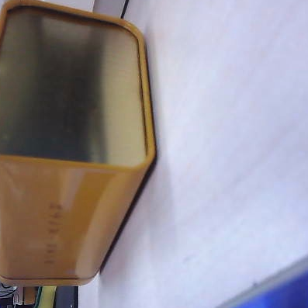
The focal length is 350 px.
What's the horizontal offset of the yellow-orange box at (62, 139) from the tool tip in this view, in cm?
2.7 cm left

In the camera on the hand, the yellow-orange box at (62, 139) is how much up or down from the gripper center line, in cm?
2.7 cm up

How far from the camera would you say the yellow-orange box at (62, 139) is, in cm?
11.8 cm

